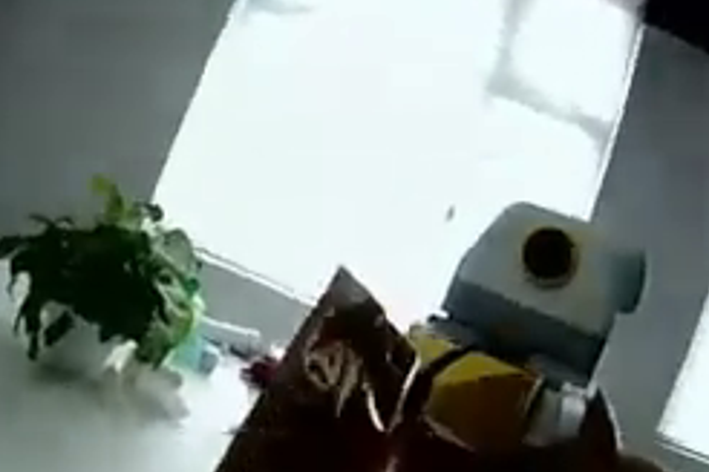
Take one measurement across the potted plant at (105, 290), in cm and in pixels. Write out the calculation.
True span: about 32.6 cm
Edge pixels: (61, 220), (154, 367)
Span in pixels = sqrt((154 - 61)^2 + (367 - 220)^2) = 174 px
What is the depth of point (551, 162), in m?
2.41
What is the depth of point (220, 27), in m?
2.62
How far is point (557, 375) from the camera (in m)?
0.23
